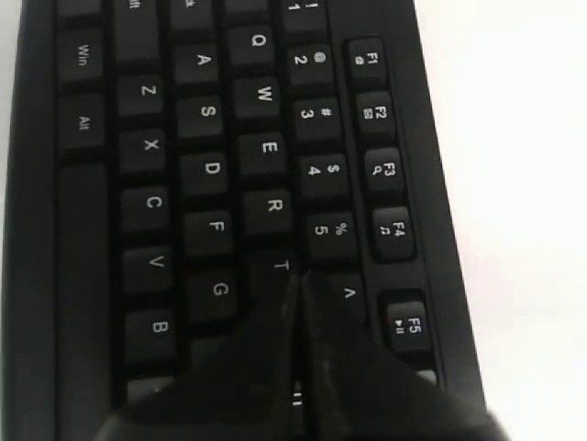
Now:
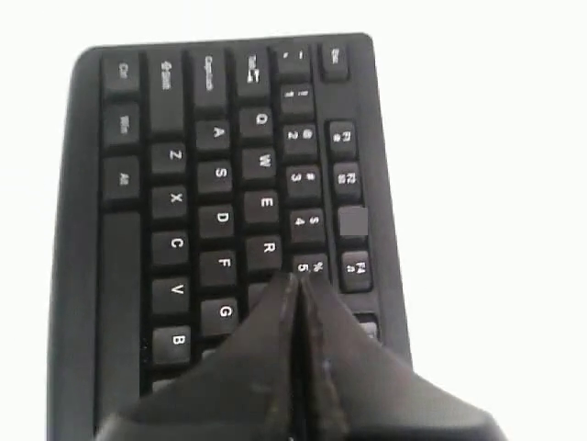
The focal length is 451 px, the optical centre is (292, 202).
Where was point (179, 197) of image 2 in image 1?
[155, 145]
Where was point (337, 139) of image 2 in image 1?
[359, 62]
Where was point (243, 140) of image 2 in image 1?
[235, 68]
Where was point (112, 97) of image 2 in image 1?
[68, 21]
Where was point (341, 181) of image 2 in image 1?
[368, 116]
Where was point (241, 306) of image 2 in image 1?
[240, 282]
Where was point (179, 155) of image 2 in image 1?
[153, 91]
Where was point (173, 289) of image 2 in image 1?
[151, 262]
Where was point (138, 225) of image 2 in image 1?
[103, 181]
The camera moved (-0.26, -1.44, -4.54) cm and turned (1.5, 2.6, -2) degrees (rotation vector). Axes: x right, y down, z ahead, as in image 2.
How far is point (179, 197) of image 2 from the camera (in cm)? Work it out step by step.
In image 1: (155, 145)
Lens distortion: small
Corrected for the turn = (155, 145) rotated by (-1.5, -2.6, 2) degrees = (135, 151)
Disparity in y = 151 - 197 = -46 px
Pixels from centre = 151 - 202 = -51 px
Depth = (focal length × move down - pixels from centre × move ahead) / disparity = (451 × (-1.44) - (-51) × (-4.54)) / (-46) = (-649.44 - 231.54) / (-46) = -880.98 / (-46) = 19.2 cm
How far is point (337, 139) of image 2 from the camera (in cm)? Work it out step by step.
In image 1: (359, 62)
Lens distortion: small
Corrected for the turn = (359, 62) rotated by (-1.5, -2.6, 2) degrees = (342, 78)
Disparity in y = 78 - 139 = -61 px
Pixels from centre = 78 - 202 = -124 px
Depth = (focal length × move down - pixels from centre × move ahead) / disparity = (451 × (-1.44) - (-124) × (-4.54)) / (-61) = (-649.44 - 562.96) / (-61) = -1212.4 / (-61) = 19.9 cm
